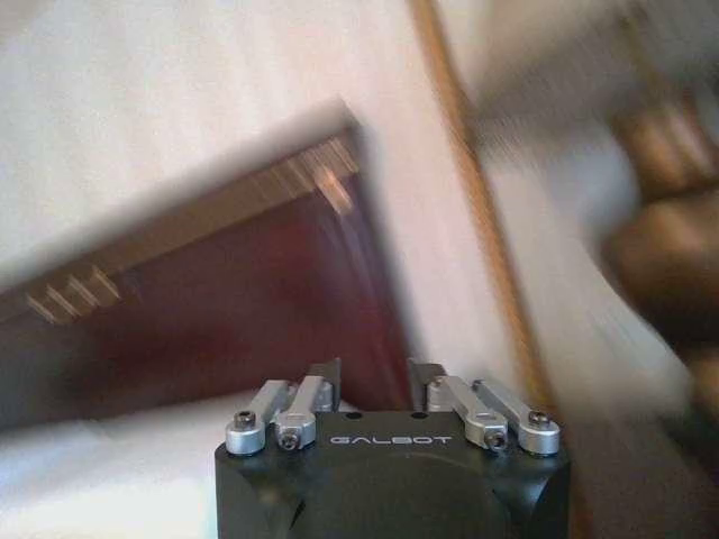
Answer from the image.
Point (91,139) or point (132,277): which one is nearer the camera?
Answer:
Going with point (132,277).
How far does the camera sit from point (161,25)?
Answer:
110.1cm, roughly.
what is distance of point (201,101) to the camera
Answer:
Close to 107.1cm.
